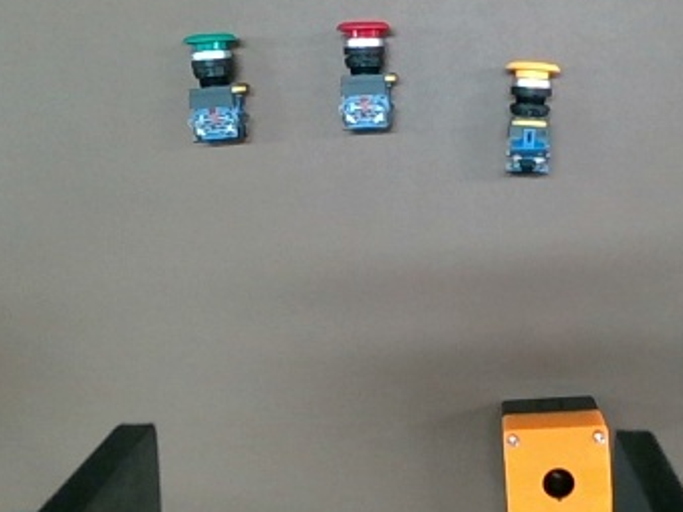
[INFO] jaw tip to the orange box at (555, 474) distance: 419 millimeters
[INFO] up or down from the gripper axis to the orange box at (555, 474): down
